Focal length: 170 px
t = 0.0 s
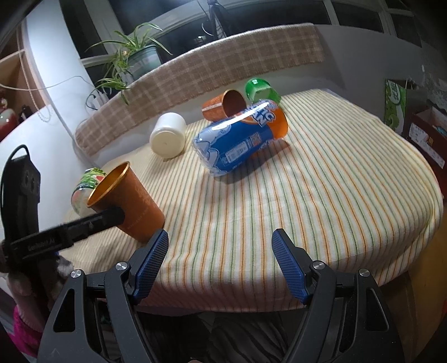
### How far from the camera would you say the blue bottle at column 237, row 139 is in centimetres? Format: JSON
{"result_cm": 19.9}

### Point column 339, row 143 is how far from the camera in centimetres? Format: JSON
{"result_cm": 18.9}

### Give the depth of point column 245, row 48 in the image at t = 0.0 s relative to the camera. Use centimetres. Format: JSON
{"result_cm": 33.9}

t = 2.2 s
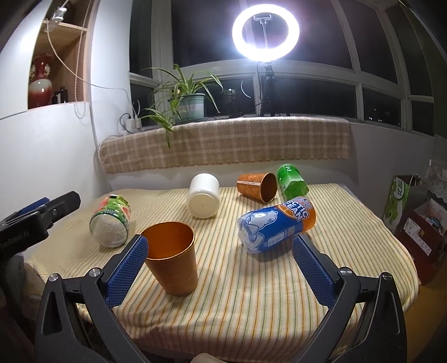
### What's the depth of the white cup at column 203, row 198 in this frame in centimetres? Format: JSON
{"result_cm": 34.1}

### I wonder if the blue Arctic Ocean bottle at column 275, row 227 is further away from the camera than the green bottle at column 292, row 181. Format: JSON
{"result": false}

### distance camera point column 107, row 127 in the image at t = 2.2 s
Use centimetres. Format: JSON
{"result_cm": 63.0}

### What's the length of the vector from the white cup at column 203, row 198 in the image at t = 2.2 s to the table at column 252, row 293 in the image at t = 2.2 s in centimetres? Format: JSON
{"result_cm": 20.5}

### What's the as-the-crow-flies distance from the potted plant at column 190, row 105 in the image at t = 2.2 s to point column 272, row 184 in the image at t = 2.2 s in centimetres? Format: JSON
{"result_cm": 42.5}

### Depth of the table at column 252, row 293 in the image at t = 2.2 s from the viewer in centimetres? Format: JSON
{"result_cm": 18.6}

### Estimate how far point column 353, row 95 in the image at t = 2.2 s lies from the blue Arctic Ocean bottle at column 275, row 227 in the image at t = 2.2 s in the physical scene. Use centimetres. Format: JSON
{"result_cm": 150.7}

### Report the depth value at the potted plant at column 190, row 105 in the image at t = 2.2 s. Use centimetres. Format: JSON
{"result_cm": 59.0}

